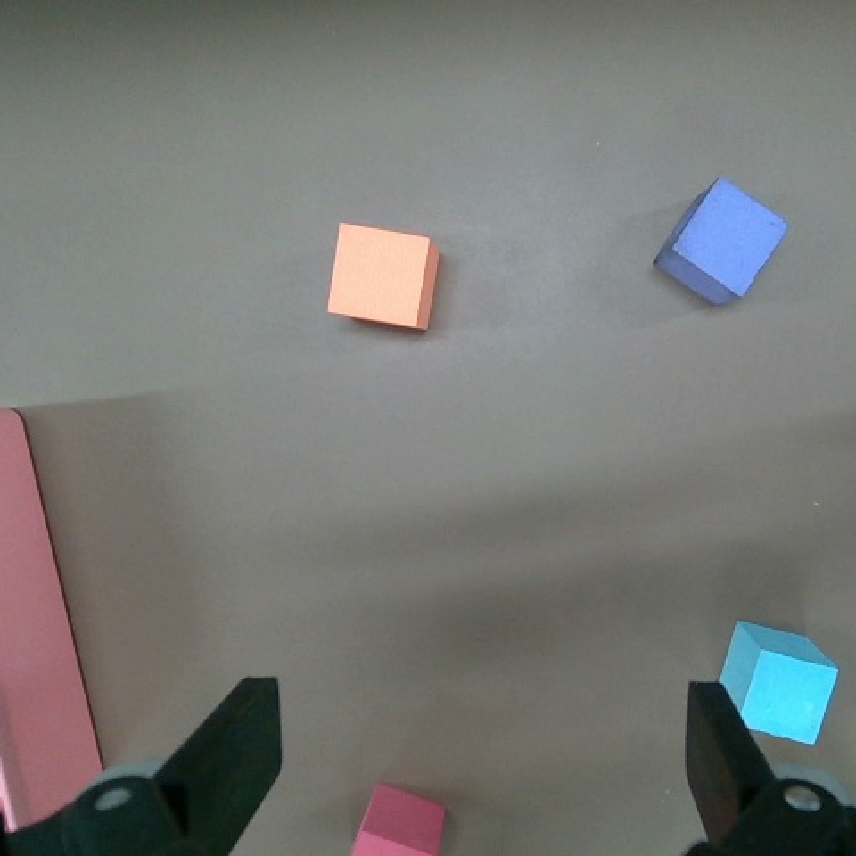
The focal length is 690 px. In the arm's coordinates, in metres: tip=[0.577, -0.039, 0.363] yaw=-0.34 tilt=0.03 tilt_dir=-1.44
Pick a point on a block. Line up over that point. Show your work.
Block: pixel (728, 232)
Going straight down, the gripper lands at: (509, 459)
Gap right in the picture ≈ 0.151 m
Gap up in the picture ≈ 0.158 m
Picture right, in the arm's axes = (cos(yaw), sin(yaw)) = (cos(-0.34), sin(-0.34)) = (0.943, -0.333)
Picture up, in the arm's axes = (-sin(yaw), cos(yaw)) = (0.333, 0.943)
Move = gap right × picture right + gap up × picture up = 0.151 × (0.943, -0.333) + 0.158 × (0.333, 0.943) = (0.195, 0.099) m
Target = tip + move = (0.577, -0.039) + (0.195, 0.099) = (0.772, 0.060) m
Distance to move = √(0.195² + 0.099²) = 0.219 m
Lined up before the move (within 0.02 m)? 0.219 ≥ 0.02, so no
